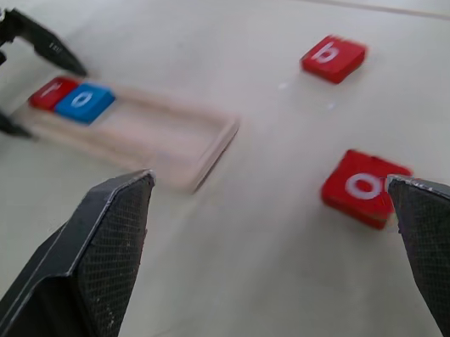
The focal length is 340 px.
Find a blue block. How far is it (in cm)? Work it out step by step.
Position in the image: (89, 100)
Endpoints: (69, 117), (101, 87)
Span in pixels = sqrt((101 - 69)^2 + (117 - 87)^2) = 44 px
Real span ≈ 3.1 cm
Distance from the camera = focal length * real span / span in pixels = 340 * 3.1 / 44 = 24.0 cm
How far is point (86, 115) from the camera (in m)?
0.227
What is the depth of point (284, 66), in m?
0.217
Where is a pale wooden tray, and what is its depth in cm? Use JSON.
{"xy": [148, 131], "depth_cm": 21.0}
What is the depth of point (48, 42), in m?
0.260
